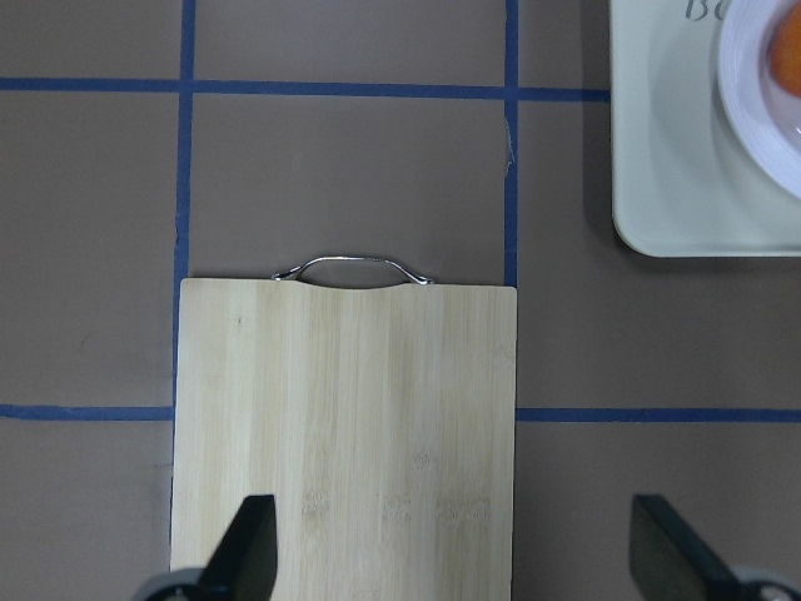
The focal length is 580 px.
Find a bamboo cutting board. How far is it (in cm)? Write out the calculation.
Position in the image: (359, 406)
Edge pixels: (175, 438), (511, 446)
Span in pixels = sqrt((511 - 175)^2 + (446 - 438)^2) = 336 px
Real span: about 24.1 cm
Depth = focal length * real span / span in pixels = 580 * 24.1 / 336 = 41.6 cm
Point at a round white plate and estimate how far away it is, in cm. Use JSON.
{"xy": [764, 113], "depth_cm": 43.4}
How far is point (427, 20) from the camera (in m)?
0.436
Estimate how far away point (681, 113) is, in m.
0.433
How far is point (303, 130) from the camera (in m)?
0.432
